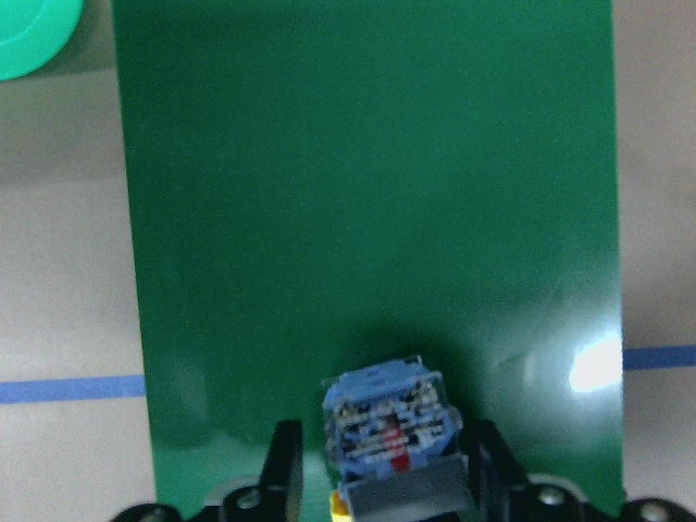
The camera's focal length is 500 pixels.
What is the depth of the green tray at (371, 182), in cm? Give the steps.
Physical size ≈ 14.6 cm
Edges: (136, 263), (617, 248)
Apparent size = √((617 − 136)² + (263 − 248)²) = 481 px
Distance from the camera = focal length × physical size / apparent size = 500 × 14.6 / 481 = 15.2 cm
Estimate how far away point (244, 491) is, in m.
0.11
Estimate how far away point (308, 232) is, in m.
0.15
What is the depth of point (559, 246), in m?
0.15
